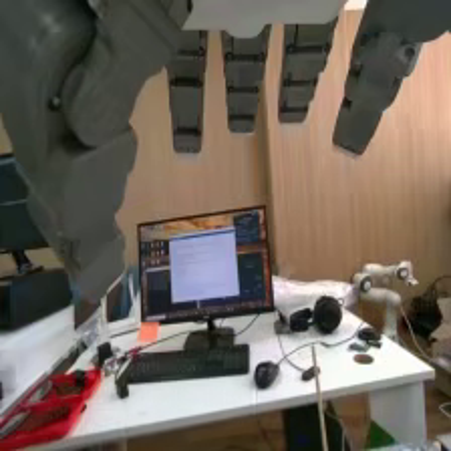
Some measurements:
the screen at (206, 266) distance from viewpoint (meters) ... 1.100
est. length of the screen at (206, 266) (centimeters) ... 51.8
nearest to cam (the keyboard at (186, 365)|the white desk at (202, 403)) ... white desk
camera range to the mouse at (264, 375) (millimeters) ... 791
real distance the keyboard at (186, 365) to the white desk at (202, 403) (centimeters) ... 18.2
